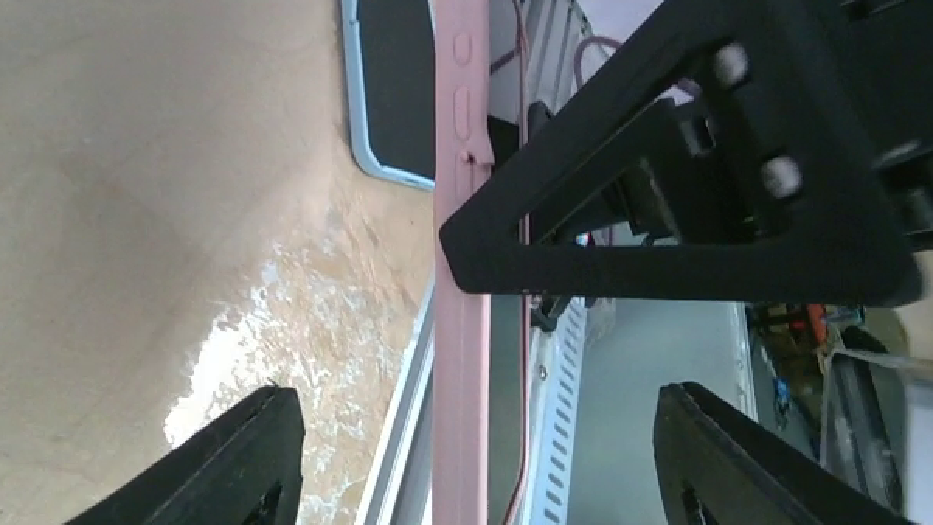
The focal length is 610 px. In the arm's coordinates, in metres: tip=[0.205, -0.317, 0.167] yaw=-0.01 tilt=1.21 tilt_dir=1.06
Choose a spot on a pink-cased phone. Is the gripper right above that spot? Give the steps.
Pink-cased phone: pixel (464, 159)
Going straight down, the gripper lands at: (65, 481)
Error right in the image: about 0.005 m
Error up in the image: about 0.055 m
Image right, in the arm's axes = (cos(yaw), sin(yaw)) = (cos(-0.01), sin(-0.01)) = (1.000, -0.010)
Image up, in the arm's axes = (-sin(yaw), cos(yaw)) = (0.010, 1.000)
Move = error right * image right + error up * image up = 0.005 * (1.000, -0.010) + 0.055 * (0.010, 1.000) = (0.006, 0.055) m
New position = tip + move = (0.205, -0.317) + (0.006, 0.055) = (0.211, -0.262) m
Length of the move = sqrt(0.006^2 + 0.055^2) = 0.055 m
Lined up (within 0.02 m)? 0.055 >= 0.02, so no
